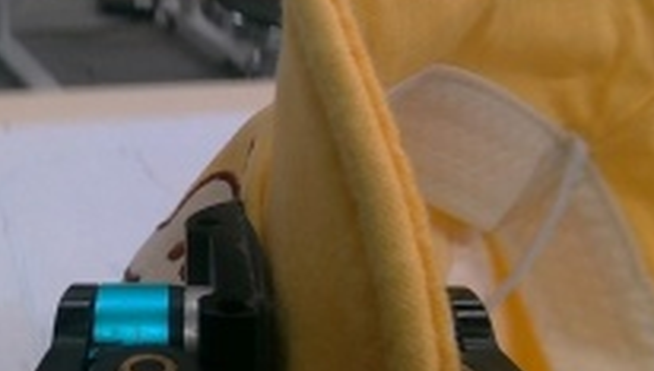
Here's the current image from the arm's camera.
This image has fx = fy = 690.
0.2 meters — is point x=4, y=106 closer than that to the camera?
No.
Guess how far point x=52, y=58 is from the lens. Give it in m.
1.815 meters.
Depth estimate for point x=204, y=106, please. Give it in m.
0.398 meters.
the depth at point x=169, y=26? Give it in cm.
215.0 centimeters.
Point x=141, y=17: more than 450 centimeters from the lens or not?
No.
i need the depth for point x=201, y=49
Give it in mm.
2059 millimeters.
